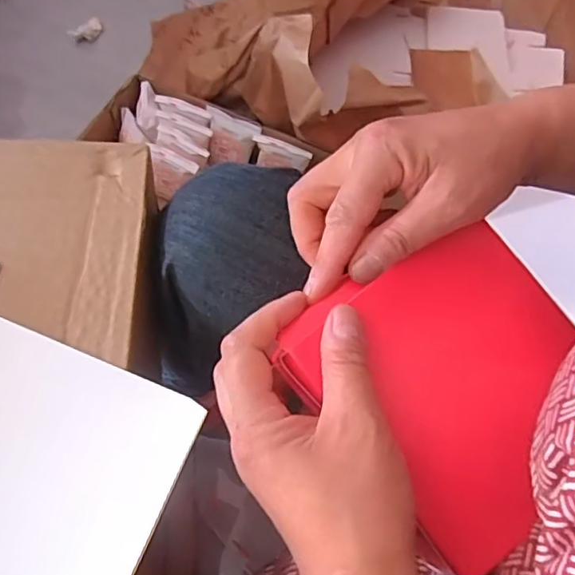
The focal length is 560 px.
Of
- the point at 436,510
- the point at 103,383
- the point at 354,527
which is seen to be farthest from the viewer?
the point at 103,383

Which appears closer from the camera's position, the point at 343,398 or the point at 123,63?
the point at 343,398

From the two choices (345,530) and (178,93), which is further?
(178,93)

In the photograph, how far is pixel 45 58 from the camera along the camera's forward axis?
3.048ft

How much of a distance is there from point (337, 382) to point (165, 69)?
2.637ft

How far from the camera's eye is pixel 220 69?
0.772 meters

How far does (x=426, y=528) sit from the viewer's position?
253mm

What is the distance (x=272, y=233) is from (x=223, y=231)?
0.088ft

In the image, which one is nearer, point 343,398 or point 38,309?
point 343,398

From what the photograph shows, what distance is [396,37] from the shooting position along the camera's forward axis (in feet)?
3.022

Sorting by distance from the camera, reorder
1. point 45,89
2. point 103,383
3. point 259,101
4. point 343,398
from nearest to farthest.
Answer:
point 343,398
point 103,383
point 259,101
point 45,89

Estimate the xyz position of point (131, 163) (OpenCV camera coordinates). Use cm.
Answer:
(-10.0, -7.9, 35.1)

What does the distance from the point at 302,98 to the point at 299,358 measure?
1.667ft

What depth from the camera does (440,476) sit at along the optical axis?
0.259 m

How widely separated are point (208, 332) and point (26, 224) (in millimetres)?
128

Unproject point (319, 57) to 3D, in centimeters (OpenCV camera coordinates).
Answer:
(5.0, -36.5, 88.0)

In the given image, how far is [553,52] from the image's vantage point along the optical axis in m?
0.956

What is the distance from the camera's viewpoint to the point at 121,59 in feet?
3.188

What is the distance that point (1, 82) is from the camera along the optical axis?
91.6 cm

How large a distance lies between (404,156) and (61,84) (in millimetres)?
867

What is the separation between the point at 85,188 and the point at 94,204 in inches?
0.54

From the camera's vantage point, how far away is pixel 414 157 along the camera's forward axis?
10.25 inches

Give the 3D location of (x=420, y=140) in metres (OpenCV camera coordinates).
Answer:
(0.061, -0.068, 0.259)
